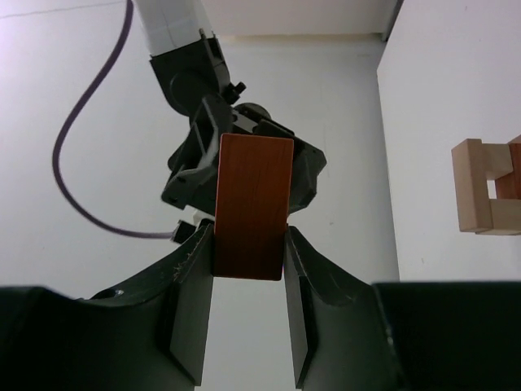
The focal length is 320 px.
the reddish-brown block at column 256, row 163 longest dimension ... 2.3 inches
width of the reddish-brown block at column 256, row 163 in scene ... 1.2 inches
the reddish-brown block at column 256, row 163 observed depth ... 5.1 inches
